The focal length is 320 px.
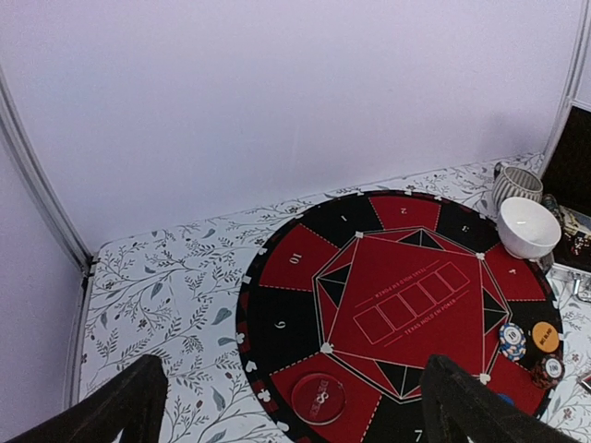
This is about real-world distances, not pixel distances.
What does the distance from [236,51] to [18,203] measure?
0.399 meters

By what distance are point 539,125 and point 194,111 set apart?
0.834 meters

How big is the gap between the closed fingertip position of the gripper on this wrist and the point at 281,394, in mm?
266

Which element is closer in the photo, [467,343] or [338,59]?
[467,343]

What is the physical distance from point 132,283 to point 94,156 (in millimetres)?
209

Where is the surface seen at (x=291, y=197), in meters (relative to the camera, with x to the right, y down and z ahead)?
(-0.002, -0.037, 0.575)

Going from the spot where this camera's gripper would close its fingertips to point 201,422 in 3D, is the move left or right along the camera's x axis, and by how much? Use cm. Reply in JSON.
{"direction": "left", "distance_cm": 10.2}

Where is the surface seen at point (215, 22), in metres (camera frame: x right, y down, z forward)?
(-0.103, -0.260, 0.358)

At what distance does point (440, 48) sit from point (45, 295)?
0.767 metres

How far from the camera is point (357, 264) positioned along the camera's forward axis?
452mm

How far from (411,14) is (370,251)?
389 millimetres

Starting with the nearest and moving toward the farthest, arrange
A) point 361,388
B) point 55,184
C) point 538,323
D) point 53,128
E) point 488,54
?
point 361,388, point 538,323, point 53,128, point 55,184, point 488,54

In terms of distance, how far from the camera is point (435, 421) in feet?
0.260

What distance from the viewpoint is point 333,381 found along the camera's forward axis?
0.320 metres

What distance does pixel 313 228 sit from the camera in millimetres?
515

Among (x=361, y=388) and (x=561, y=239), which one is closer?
(x=361, y=388)

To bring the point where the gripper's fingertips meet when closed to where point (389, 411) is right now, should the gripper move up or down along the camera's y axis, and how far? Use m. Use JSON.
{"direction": "down", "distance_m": 0.161}

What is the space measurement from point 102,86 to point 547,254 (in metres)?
0.733

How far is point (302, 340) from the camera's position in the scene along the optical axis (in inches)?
14.48

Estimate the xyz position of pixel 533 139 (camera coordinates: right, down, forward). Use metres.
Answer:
(0.649, -0.208, 0.662)

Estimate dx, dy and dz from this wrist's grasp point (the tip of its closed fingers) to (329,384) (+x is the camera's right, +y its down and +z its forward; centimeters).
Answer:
(4.1, 13.6, 22.5)

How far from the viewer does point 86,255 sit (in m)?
0.508

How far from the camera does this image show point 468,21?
0.429 meters

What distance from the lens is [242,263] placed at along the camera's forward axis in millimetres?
469

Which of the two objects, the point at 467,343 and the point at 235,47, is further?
the point at 235,47

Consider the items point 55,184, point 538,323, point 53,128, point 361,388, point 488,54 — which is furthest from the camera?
point 488,54

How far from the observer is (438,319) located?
0.371m
